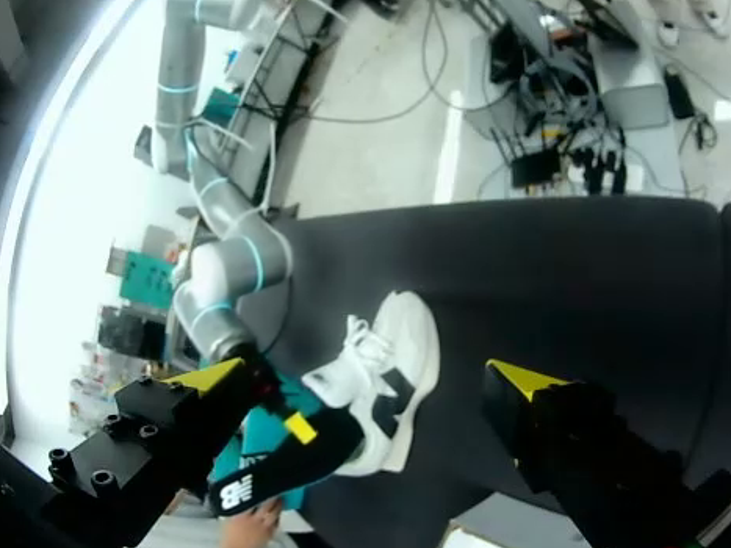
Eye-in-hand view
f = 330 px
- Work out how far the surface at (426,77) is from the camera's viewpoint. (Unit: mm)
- The depth is 1830 millimeters.
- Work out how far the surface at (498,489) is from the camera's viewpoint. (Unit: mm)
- The depth is 332 millimeters.
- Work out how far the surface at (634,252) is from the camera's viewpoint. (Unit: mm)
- The depth is 279 millimeters.
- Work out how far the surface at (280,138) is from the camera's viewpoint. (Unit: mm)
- The depth is 3415 millimeters.
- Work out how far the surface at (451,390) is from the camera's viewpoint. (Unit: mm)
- The depth is 428 millimeters.
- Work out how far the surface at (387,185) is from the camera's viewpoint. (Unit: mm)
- The depth is 1892 millimeters.
